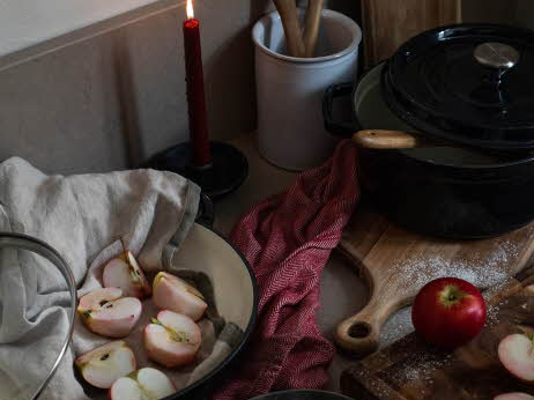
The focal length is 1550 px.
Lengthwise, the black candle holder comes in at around 0.1 meters.
